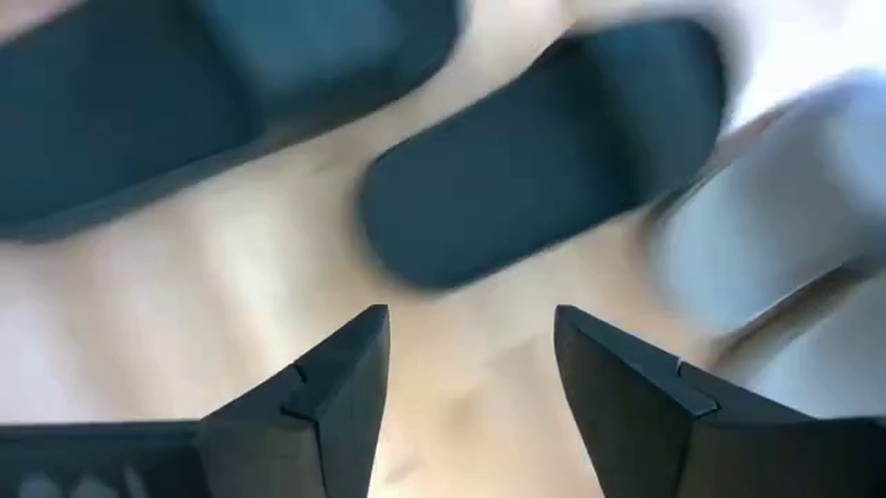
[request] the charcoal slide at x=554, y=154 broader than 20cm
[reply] no
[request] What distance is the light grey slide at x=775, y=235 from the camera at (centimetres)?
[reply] The camera is 25.3cm from the light grey slide at x=775, y=235.
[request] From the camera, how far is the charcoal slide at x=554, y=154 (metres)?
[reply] Roughly 0.242m from the viewpoint.
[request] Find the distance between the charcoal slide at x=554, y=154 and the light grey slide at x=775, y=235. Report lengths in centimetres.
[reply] Approximately 13.5cm.
